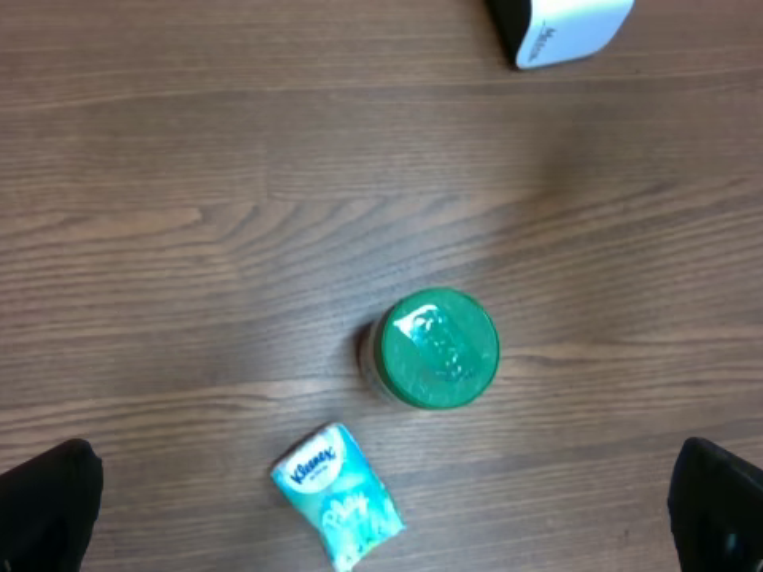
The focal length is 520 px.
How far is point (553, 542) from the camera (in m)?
0.346
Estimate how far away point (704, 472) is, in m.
0.084
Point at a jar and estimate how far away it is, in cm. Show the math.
Position in the image: (429, 343)
Endpoints: (390, 396), (481, 305)
Apparent span = sqrt((481 - 390)**2 + (396 - 305)**2) = 129 px
Physical span ~ 6.9 cm
Depth = focal length * physical span / apparent span = 520 * 6.9 / 129 = 27.8 cm
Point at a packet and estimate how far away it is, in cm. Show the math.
Position in the image: (325, 477)
Endpoints: (308, 518), (373, 473)
Apparent span = sqrt((373 - 308)**2 + (518 - 473)**2) = 79 px
Physical span ~ 4.5 cm
Depth = focal length * physical span / apparent span = 520 * 4.5 / 79 = 29.6 cm
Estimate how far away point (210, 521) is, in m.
0.318
